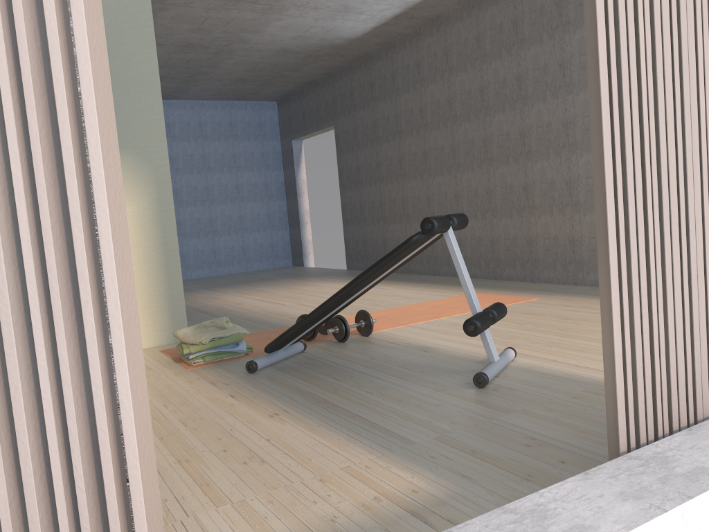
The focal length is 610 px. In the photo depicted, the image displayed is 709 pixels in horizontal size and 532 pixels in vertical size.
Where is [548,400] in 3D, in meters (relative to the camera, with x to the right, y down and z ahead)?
(0.76, 0.52, 2.40)

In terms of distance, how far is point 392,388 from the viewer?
2737 mm

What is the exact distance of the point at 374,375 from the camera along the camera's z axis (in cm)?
300

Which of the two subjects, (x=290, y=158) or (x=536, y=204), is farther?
(x=290, y=158)

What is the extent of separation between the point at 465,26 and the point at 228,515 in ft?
18.4

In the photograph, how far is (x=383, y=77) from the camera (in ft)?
24.6

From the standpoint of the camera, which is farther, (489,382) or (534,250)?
(534,250)

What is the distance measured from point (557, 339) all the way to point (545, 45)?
306 cm

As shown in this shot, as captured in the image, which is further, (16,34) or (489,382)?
(489,382)

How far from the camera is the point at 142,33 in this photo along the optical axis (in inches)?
163

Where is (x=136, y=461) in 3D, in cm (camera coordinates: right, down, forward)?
(-28, 25, 78)

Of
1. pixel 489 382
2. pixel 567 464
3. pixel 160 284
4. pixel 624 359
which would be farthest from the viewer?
pixel 160 284

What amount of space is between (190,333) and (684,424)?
290 centimetres

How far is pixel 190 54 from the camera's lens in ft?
23.1

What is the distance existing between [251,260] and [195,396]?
24.0 ft

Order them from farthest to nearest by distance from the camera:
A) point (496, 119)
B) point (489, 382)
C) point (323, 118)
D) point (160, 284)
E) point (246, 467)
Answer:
point (323, 118) > point (496, 119) > point (160, 284) > point (489, 382) > point (246, 467)

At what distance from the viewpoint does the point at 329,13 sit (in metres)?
6.04

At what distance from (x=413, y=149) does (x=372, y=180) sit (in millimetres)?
998

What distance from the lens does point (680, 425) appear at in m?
1.37

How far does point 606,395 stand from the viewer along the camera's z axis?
1317 millimetres

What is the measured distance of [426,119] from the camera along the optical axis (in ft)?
22.5

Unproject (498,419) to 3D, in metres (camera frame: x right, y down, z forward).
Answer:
(0.53, 0.56, 2.24)

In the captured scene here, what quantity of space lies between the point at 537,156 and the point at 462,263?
309cm
